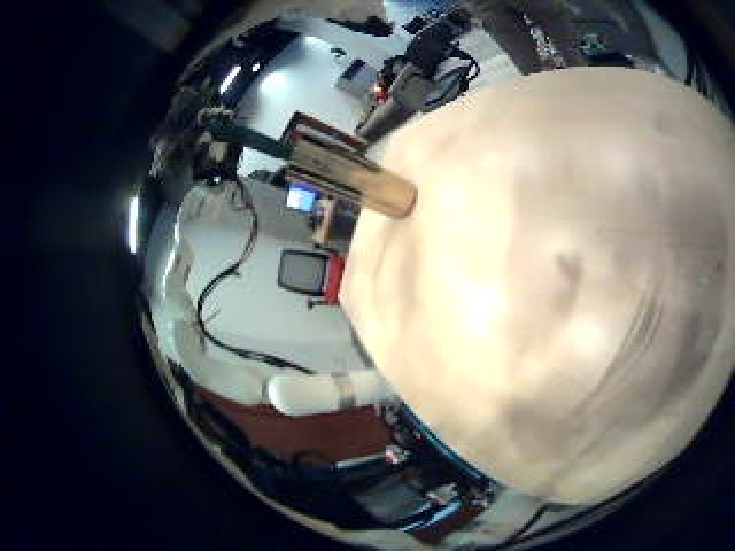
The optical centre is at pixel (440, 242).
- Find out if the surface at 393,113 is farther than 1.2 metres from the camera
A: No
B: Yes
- B
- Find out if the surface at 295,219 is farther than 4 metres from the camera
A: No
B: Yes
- A
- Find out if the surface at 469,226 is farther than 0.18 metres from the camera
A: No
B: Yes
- B
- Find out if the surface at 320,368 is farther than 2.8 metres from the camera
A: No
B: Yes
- A
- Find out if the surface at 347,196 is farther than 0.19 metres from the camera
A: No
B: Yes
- B
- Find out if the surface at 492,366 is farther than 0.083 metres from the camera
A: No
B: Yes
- B
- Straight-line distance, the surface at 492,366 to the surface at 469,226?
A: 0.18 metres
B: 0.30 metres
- A
